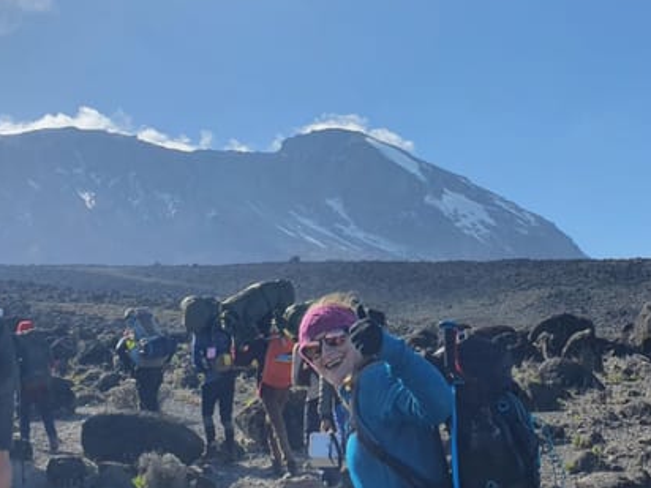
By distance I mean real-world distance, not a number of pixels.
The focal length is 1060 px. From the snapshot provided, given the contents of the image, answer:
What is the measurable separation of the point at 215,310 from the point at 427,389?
8.22 m

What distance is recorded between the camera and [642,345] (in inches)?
869

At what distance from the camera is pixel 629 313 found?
40.8 m

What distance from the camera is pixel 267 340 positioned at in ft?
37.3

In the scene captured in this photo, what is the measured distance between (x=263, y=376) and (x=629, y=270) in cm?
4344

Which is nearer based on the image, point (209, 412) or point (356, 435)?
point (356, 435)

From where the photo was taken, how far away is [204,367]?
37.9ft

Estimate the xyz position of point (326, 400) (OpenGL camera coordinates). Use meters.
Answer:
(0.01, -0.77, -5.32)

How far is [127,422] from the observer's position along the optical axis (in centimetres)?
1252

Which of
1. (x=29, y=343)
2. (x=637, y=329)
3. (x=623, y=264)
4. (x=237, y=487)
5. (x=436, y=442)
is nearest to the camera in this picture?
(x=436, y=442)

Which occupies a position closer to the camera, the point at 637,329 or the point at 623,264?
the point at 637,329

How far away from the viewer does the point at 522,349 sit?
23016 mm

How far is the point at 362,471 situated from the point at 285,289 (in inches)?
320

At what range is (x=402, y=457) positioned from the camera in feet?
11.8

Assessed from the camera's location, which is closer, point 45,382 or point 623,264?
point 45,382

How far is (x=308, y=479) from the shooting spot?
772 cm

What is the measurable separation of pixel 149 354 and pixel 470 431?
36.8 ft

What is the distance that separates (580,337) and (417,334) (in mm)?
5603

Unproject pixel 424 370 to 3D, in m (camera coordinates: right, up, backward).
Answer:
(0.34, -0.43, -3.61)

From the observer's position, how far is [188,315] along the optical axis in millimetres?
11572

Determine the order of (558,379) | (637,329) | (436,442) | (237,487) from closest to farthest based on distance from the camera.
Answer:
(436,442)
(237,487)
(558,379)
(637,329)

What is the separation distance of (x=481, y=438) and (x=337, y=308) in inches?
27.5

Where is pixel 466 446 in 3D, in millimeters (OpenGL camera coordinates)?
(473, -673, -3552)
